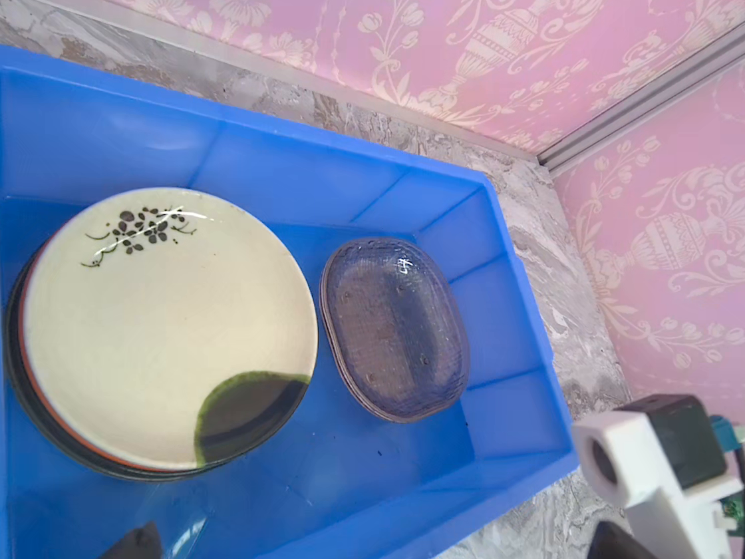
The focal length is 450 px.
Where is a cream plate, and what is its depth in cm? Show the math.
Position in the image: (168, 317)
Opposite edges: (167, 188), (167, 471)
Apparent size = 471 - 188 = 283 px
Real size ≈ 14.9 cm
Depth = focal length · real size / apparent size = 450 · 14.9 / 283 = 23.7 cm
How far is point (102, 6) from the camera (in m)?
0.335
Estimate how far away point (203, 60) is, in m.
0.377
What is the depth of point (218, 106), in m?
0.242
